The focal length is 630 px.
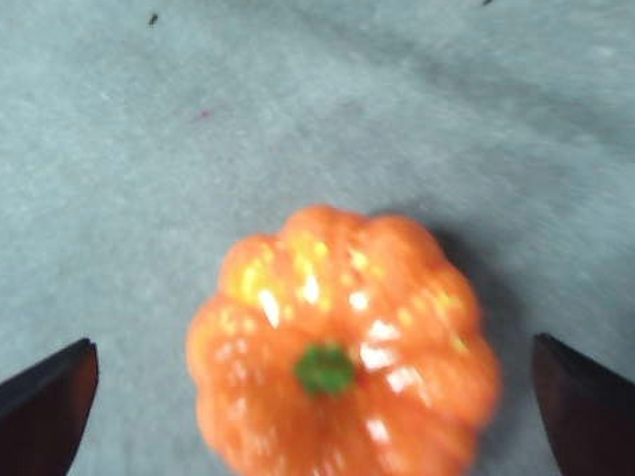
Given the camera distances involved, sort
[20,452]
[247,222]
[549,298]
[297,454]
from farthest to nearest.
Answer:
[247,222] > [549,298] > [297,454] > [20,452]

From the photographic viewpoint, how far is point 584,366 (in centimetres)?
10.7

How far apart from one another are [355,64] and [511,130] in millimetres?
59

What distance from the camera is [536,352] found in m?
0.121

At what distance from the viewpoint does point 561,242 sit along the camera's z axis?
0.653 feet

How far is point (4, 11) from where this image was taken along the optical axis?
0.250 meters

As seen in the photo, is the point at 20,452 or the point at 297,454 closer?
the point at 20,452

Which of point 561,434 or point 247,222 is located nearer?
point 561,434

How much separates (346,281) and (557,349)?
2.19 inches

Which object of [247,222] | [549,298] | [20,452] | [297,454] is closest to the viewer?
[20,452]

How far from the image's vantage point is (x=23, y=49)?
0.245 metres

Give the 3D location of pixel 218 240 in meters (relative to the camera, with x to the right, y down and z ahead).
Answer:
(-0.034, 0.001, 0.218)

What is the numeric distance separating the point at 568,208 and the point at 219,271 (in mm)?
116

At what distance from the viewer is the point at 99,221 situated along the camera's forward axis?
0.226 metres

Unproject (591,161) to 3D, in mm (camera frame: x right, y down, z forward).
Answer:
(88, -25, 202)

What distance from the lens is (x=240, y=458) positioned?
15.2cm

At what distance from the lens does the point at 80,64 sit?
240mm

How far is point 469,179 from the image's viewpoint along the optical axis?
0.680 ft

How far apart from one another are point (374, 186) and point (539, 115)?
0.194 ft

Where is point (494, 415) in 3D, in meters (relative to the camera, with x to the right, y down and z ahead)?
(0.053, 0.053, 0.194)

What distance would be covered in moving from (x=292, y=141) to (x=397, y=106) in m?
0.038

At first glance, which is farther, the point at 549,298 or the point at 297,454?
the point at 549,298

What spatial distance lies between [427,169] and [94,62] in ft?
0.439
